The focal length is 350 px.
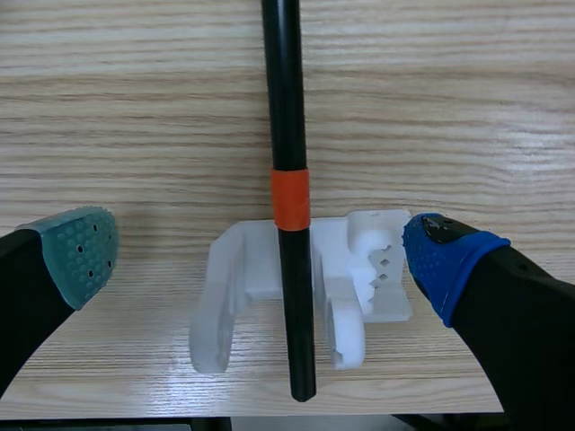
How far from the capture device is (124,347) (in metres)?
0.20

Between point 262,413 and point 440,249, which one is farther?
point 262,413

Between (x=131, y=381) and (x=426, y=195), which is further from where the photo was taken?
(x=131, y=381)

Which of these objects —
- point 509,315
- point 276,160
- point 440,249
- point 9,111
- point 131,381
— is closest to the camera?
point 509,315

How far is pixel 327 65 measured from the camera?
13.0 cm

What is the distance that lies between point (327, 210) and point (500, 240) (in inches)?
3.22

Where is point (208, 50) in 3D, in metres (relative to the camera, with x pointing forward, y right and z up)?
(0.127, -0.031, 0.059)

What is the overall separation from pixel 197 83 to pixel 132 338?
0.14m

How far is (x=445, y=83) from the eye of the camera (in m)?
0.13

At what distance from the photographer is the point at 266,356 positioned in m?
0.20

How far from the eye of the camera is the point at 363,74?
0.13 metres

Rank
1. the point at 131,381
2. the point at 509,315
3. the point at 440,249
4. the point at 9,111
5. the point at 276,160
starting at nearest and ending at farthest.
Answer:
the point at 509,315, the point at 440,249, the point at 276,160, the point at 9,111, the point at 131,381

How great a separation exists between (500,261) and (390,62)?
0.09 metres

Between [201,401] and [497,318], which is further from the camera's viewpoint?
[201,401]

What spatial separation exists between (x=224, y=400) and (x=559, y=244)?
0.20m

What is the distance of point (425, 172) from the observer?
14.9 centimetres

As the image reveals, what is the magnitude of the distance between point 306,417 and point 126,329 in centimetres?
12.5

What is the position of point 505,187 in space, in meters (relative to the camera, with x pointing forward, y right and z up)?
(0.152, 0.093, 0.012)

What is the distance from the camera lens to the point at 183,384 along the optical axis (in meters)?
0.21

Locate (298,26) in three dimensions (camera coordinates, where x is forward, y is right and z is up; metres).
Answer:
(0.103, 0.002, 0.055)

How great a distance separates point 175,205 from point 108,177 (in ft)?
0.10

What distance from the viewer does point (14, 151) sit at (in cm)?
14.4

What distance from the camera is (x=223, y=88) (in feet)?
0.44
